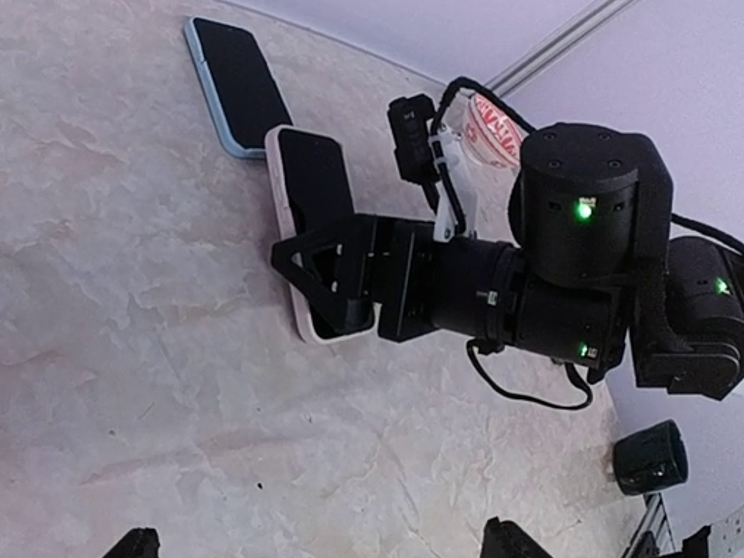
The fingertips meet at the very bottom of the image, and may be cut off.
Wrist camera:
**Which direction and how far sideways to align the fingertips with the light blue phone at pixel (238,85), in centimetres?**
6.2 centimetres left

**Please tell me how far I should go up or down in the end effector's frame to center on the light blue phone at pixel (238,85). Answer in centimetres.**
6.7 centimetres up

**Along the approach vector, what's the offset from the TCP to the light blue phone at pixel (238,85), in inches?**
14.4 inches

